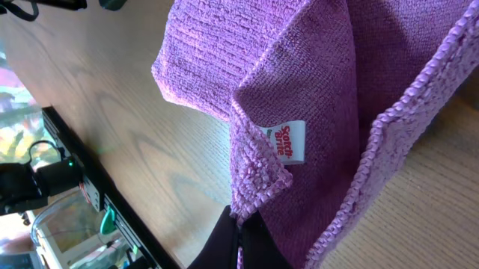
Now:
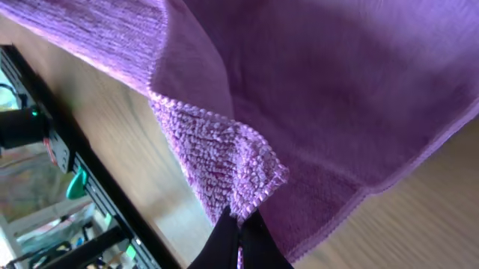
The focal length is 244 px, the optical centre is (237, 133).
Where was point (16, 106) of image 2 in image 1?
[57, 157]
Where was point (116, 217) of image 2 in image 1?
[141, 249]
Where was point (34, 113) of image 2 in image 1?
[70, 164]
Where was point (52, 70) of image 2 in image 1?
[82, 125]
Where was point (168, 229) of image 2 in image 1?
[183, 257]
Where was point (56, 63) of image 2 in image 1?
[84, 119]
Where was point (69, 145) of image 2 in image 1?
[99, 188]
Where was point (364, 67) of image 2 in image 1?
hidden
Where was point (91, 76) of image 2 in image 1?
[109, 130]
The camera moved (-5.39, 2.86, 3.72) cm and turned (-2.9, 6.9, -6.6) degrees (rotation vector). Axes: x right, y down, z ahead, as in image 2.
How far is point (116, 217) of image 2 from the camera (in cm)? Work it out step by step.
Match in image 1: (141, 249)
Lens distortion: small
With the camera's turn undone = (141, 249) rotated by (2.9, -6.9, 6.6) degrees = (95, 227)
Shift in x = 95 − 116 = -21 px
Pixels from centre = 95 − 237 = -142 px
Depth = (focal length × move right − pixels from centre × move ahead) ÷ shift = (244 × (-5.39) − (-142) × 3.72) ÷ (-21) = (-1315.16 − (-528.24)) ÷ (-21) = -786.92 ÷ (-21) = 37.5 cm
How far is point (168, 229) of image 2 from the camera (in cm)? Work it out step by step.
Match in image 1: (183, 257)
Lens distortion: small
With the camera's turn undone = (183, 257) rotated by (2.9, -6.9, 6.6) degrees = (139, 237)
Shift in x = 139 − 168 = -29 px
Pixels from centre = 139 − 237 = -98 px
Depth = (focal length × move right − pixels from centre × move ahead) ÷ shift = (244 × (-5.39) − (-98) × 3.72) ÷ (-29) = (-1315.16 − (-364.56)) ÷ (-29) = -950.6 ÷ (-29) = 32.8 cm
